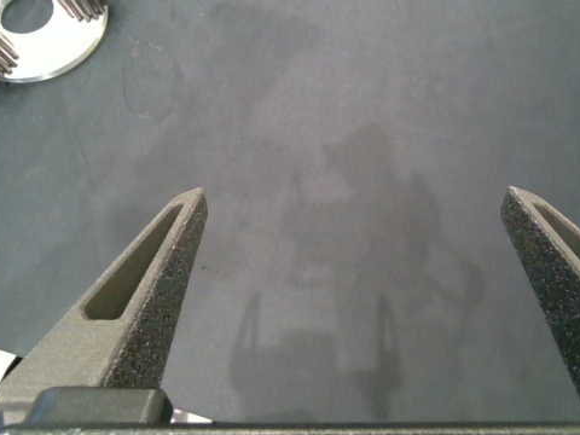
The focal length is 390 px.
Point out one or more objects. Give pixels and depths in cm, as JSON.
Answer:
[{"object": "disc", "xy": [47, 48], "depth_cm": 36.2}]

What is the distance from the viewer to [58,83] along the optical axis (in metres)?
0.363

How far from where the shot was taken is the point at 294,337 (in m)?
0.304

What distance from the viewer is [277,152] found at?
1.121 ft

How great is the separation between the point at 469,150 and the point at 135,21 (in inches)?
13.00

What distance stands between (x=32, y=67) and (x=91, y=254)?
17.7 centimetres

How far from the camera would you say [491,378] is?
291 mm

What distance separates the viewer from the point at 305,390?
0.294 meters

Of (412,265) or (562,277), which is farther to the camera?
(412,265)

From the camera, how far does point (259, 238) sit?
324 millimetres

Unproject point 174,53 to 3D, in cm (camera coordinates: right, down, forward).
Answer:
(-10.5, -15.0, 36.8)

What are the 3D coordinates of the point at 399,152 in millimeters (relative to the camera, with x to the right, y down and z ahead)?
(96, -57, 339)

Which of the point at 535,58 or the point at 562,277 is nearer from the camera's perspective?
the point at 562,277

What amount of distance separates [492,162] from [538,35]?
5.85 inches

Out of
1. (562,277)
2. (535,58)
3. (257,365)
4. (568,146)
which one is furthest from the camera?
(535,58)

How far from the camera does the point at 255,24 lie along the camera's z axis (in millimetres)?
374

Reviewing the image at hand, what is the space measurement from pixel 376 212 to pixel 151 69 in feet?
0.785

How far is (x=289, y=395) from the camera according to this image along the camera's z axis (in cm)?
29.3
